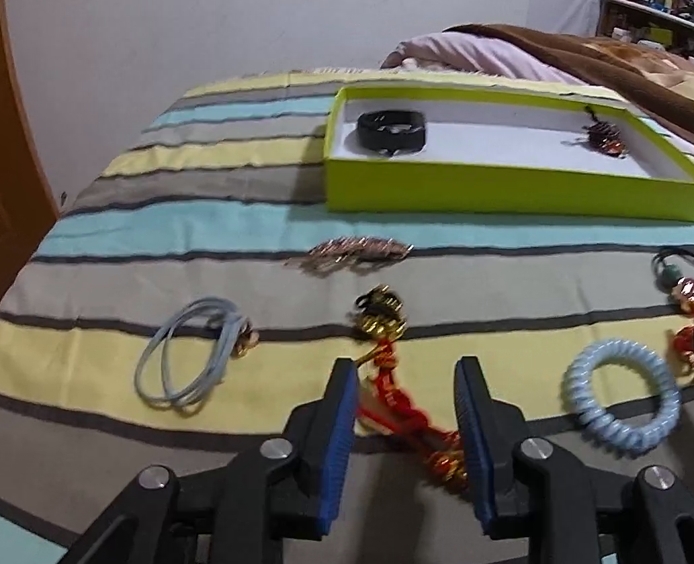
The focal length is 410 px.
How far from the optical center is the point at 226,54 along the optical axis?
1.106 meters

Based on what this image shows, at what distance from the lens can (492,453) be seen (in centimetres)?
7.6

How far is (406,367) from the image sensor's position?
159 millimetres

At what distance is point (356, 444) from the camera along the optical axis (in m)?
0.135

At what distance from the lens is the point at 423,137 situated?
286 mm

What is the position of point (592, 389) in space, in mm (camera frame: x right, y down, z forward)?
(97, 45, 141)

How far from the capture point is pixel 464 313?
0.178 metres

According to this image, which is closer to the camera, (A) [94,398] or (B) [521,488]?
(B) [521,488]

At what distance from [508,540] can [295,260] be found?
15.8 centimetres

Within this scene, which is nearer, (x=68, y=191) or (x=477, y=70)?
(x=477, y=70)

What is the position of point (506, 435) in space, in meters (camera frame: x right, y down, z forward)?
(0.034, 0.034, 0.081)

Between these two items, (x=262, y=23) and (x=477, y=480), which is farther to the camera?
(x=262, y=23)

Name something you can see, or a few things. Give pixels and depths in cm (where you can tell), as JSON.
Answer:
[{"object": "gold knot", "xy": [380, 315], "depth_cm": 17.2}, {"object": "red cord charm", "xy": [404, 409]}, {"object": "bed", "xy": [195, 231], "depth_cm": 23.0}]

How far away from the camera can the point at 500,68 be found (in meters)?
0.598

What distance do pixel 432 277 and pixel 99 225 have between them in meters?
0.217

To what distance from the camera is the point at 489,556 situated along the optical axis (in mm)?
100

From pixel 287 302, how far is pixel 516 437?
0.418 feet

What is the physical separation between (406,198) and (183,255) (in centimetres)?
12.8
